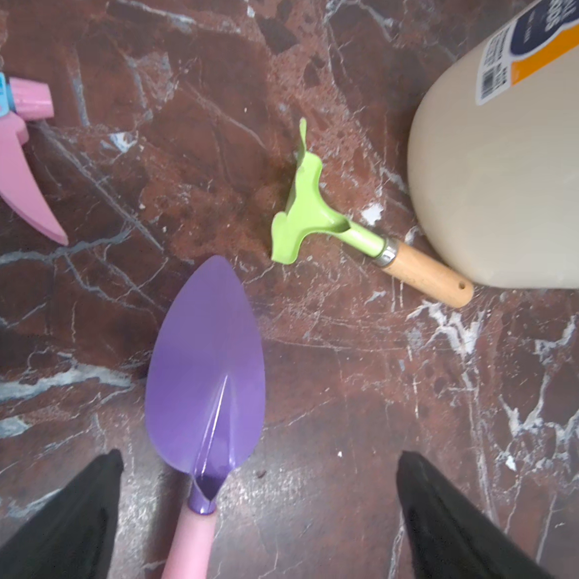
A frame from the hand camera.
<question>Hey, quick one: is the trowel or the bucket at pixel (558, 189) farther from the gripper's fingertips?</question>
<answer>The bucket</answer>
<question>In the wrist camera image, does the rake need to be moved right or left to be at the trowel?</question>
<answer>Left</answer>
<question>Which way does the rake have to go in the picture to reach the trowel? Up or down?</question>
<answer>Down</answer>
